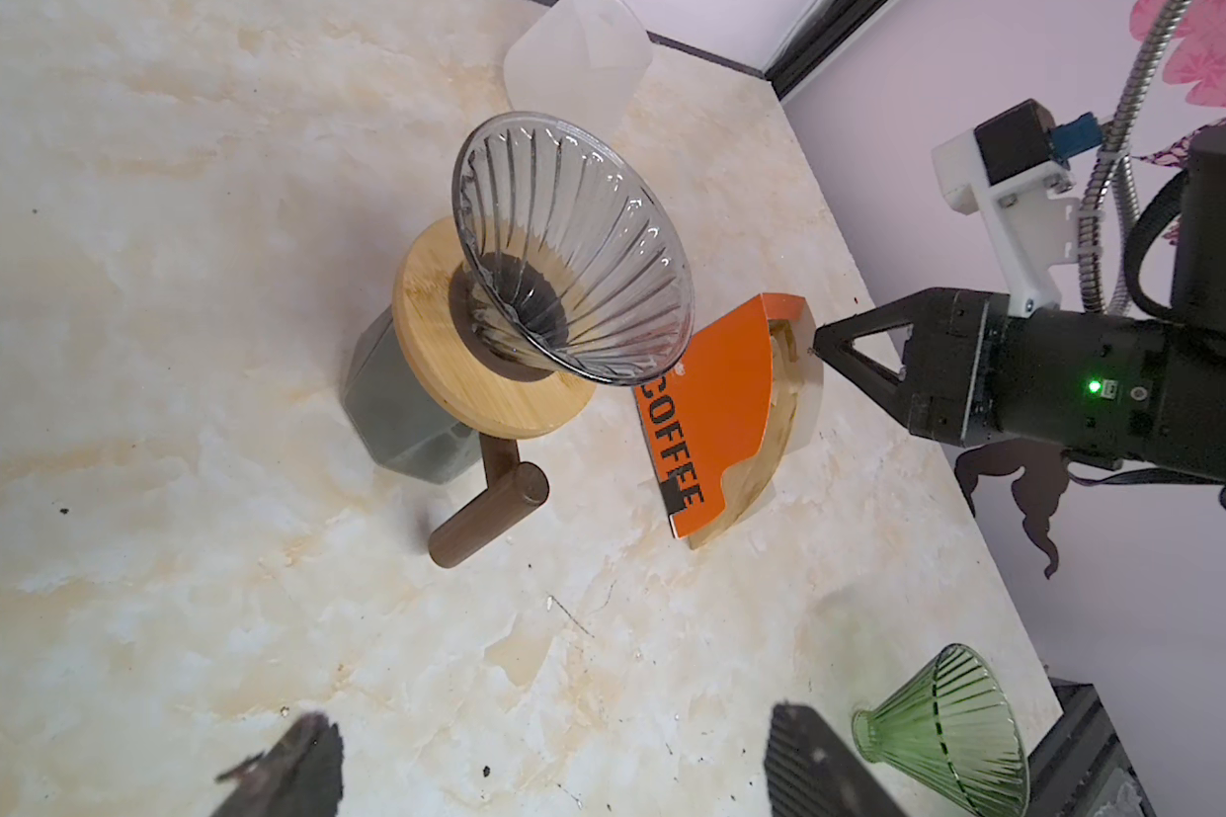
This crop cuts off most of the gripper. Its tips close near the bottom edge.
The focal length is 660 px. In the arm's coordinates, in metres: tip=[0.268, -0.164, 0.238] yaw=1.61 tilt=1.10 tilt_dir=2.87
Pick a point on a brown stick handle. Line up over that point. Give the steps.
Brown stick handle: pixel (503, 506)
Spot straight below the gripper: (245, 792)
Offset right in the picture ≈ 0.067 m
Offset up in the picture ≈ 0.096 m
Picture right, in the arm's axes = (cos(yaw), sin(yaw)) = (cos(1.61), sin(1.61)) = (-0.039, 0.999)
Picture up, in the arm's axes = (-sin(yaw), cos(yaw)) = (-0.999, -0.039)
Move = offset right × picture right + offset up × picture up = 0.067 × (-0.039, 0.999) + 0.096 × (-0.999, -0.039) = (-0.099, 0.063) m
Goal = tip + move = (0.268, -0.164) + (-0.099, 0.063) = (0.169, -0.101) m
Distance to move = √((-0.099)² + 0.063²) = 0.117 m
Already lined up (within 0.02 m)? 0.117 ≥ 0.02, so no
